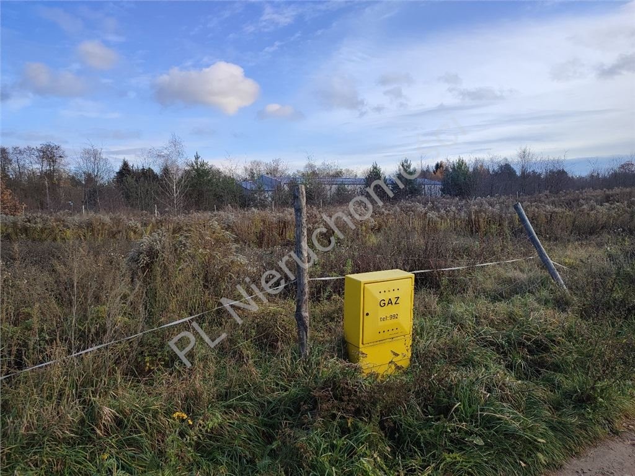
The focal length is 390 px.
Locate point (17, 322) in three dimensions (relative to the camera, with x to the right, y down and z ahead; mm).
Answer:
(-3020, 851, 3918)

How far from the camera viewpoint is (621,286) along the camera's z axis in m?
5.87

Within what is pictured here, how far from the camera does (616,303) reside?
532 cm

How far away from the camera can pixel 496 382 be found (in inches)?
142

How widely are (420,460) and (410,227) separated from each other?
646cm

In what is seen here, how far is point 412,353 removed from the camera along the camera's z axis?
4.31 meters

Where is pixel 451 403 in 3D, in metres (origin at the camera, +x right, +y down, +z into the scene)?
(1.14, 1.41, 3.32)

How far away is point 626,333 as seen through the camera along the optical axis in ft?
16.0

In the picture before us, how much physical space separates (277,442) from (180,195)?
66.8 ft

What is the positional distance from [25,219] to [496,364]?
46.5 feet

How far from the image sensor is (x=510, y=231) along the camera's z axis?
35.2 feet

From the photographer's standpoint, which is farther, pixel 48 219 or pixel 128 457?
pixel 48 219

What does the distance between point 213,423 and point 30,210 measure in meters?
22.3

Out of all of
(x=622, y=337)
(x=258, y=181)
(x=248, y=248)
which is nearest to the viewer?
(x=622, y=337)

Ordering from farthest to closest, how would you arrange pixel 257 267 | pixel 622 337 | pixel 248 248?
pixel 248 248, pixel 257 267, pixel 622 337

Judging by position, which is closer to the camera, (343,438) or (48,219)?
(343,438)

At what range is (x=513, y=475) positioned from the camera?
2.90 m

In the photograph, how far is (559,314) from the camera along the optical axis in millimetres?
5203

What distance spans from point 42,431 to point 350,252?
5.07 m

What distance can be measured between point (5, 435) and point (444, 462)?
125 inches

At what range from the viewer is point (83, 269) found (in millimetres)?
4277

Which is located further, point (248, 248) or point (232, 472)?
point (248, 248)

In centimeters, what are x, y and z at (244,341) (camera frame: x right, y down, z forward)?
(-79, 112, 424)
